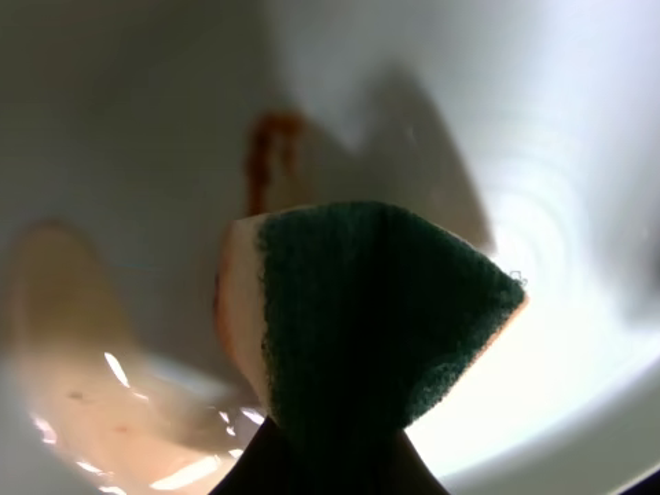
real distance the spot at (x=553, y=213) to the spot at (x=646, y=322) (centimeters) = 6
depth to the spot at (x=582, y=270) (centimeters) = 11
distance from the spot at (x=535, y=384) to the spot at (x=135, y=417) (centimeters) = 11
